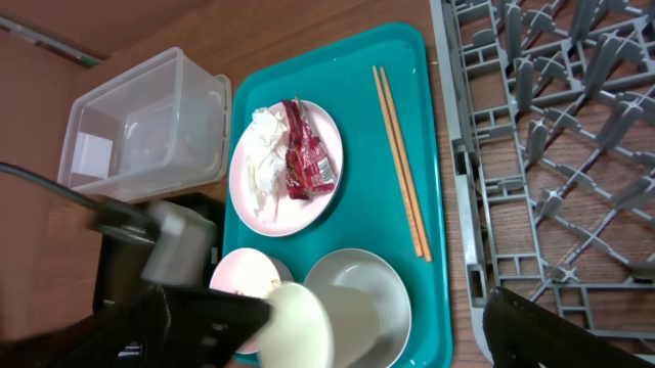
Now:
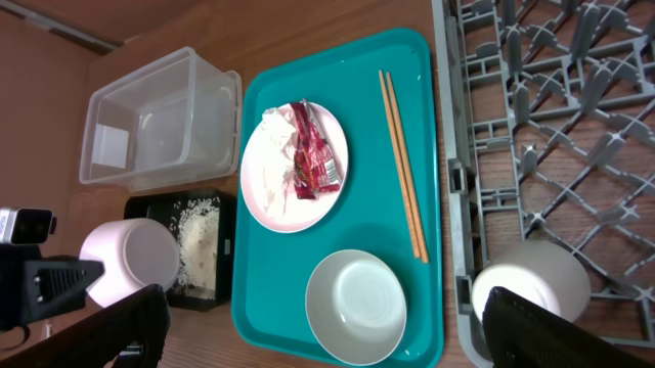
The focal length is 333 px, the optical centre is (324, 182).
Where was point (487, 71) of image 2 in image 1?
[485, 59]
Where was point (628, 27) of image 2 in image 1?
[627, 8]
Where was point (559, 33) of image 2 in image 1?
[556, 19]
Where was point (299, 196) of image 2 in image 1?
[291, 196]
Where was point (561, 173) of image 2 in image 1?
[568, 159]
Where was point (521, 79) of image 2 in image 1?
[521, 63]
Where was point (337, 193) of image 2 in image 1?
[331, 193]
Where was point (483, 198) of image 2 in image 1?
[488, 189]
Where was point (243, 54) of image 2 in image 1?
[232, 58]
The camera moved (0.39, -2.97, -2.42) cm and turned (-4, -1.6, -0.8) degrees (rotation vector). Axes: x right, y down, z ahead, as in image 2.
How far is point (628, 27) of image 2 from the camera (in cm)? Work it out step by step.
Match in image 1: (627, 8)
Lens distortion: small
Without the rotation = (627, 8) rotated by (4, 1.6, 0.8) degrees = (660, -23)
Shift in y = -23 - 27 = -50 px
Pixels from centre = -23 - 182 = -205 px
Depth = (focal length * move down - pixels from centre * move ahead) / shift = (333 * (-2.97) - (-205) * (-2.42)) / (-50) = (-989.01 - 496.1) / (-50) = -1485.11 / (-50) = 29.7 cm
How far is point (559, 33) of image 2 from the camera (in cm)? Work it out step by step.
Match in image 1: (556, 19)
Lens distortion: small
Without the rotation = (556, 19) rotated by (4, 1.6, 0.8) degrees = (582, -11)
Shift in y = -11 - 33 = -44 px
Pixels from centre = -11 - 182 = -193 px
Depth = (focal length * move down - pixels from centre * move ahead) / shift = (333 * (-2.97) - (-193) * (-2.42)) / (-44) = (-989.01 - 467.06) / (-44) = -1456.07 / (-44) = 33.1 cm
